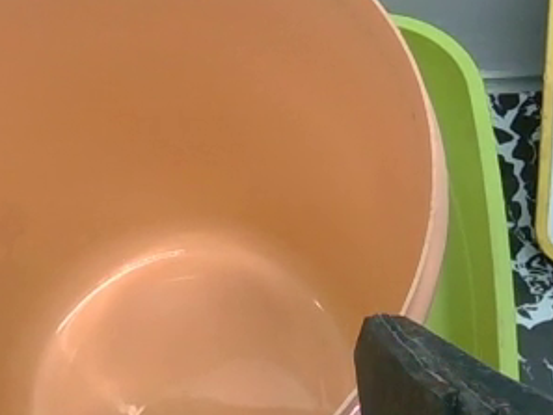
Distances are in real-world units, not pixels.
Judging from the image, how far is the point at (466, 114) from the point at (272, 32)? Roughly is fine. Use a full sentence.
Between the point at (466, 114) and the point at (272, 32), the distance is 169 millimeters.
Give a pixel on a bucket, and its distance along the optical axis in millimeters. If it isn't there, say skip.
(101, 192), 431 millimeters
